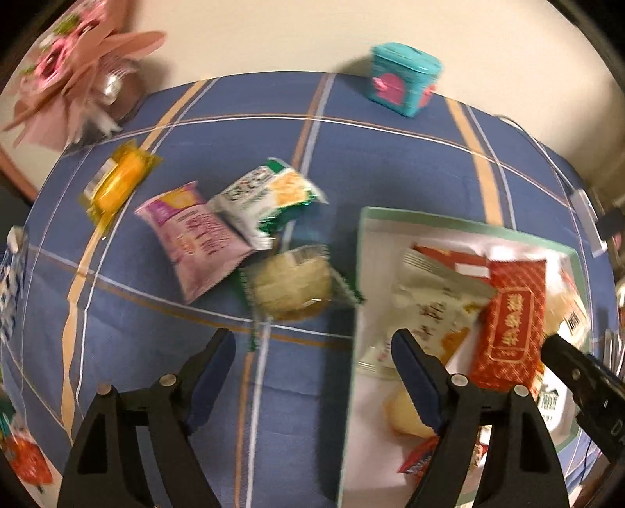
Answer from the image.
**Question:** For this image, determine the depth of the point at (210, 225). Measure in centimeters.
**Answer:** 17

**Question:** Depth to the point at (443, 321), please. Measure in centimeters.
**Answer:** 12

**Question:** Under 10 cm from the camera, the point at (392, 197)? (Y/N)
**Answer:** N

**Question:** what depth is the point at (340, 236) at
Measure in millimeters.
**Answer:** 187

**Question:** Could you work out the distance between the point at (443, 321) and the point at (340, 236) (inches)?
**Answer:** 4

